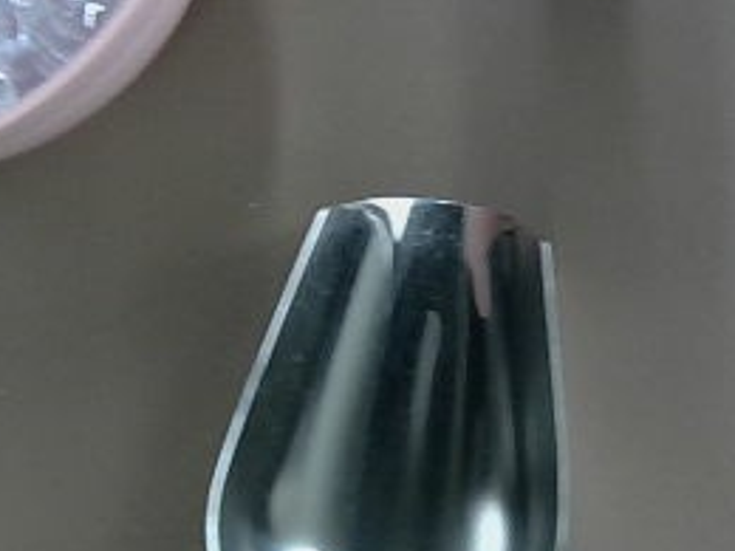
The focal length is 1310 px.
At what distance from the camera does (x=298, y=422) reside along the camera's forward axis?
1.247 feet

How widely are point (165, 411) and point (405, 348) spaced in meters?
0.083

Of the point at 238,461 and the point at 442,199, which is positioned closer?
the point at 238,461

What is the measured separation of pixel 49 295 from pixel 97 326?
0.063ft

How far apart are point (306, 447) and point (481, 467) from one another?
0.051 meters

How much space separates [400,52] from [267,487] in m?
0.145

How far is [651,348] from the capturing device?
39.5 cm

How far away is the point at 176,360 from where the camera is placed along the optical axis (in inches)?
16.43

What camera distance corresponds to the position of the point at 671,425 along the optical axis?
1.282ft

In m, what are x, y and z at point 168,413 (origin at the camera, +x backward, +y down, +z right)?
(-0.416, 0.043, -0.062)

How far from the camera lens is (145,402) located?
41.7 cm

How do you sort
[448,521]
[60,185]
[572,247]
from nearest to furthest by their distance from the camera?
[448,521] → [572,247] → [60,185]

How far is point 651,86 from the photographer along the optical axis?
1.329 ft

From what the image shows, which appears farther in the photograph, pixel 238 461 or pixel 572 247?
pixel 572 247

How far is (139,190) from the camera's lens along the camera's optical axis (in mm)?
427

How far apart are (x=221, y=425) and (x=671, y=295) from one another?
14.5 centimetres

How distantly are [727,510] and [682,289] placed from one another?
68 mm

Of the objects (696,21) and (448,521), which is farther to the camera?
(696,21)

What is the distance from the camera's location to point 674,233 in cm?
39.8

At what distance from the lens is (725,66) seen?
40.2cm

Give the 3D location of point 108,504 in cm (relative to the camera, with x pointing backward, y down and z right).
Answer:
(-41.5, 7.1, -8.0)

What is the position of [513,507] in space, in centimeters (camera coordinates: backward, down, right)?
(-37.1, 6.6, 4.2)

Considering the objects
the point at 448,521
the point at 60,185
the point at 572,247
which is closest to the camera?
the point at 448,521
